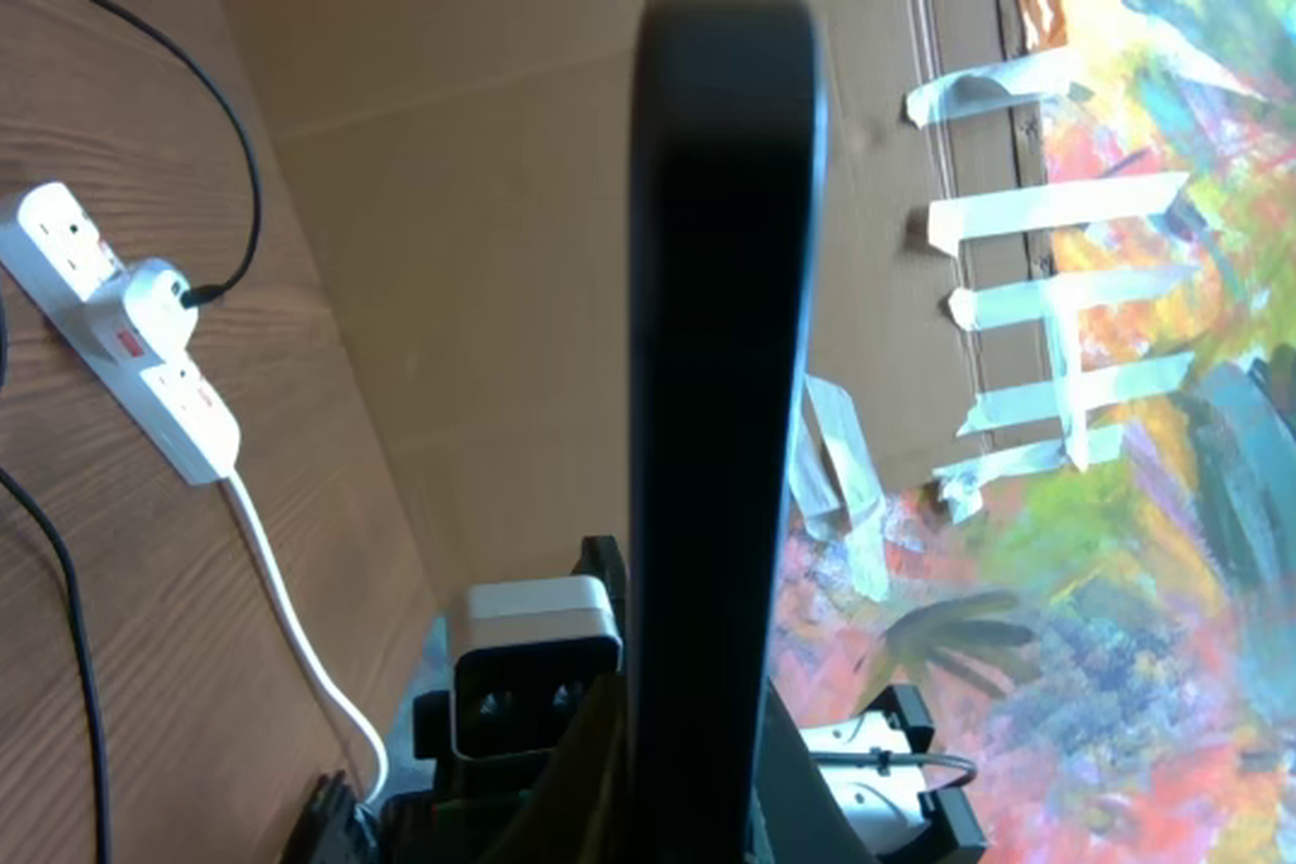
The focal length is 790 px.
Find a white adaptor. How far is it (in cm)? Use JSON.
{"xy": [109, 302], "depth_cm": 43.7}
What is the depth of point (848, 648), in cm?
108.5
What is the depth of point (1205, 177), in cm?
94.2
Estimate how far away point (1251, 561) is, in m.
1.093
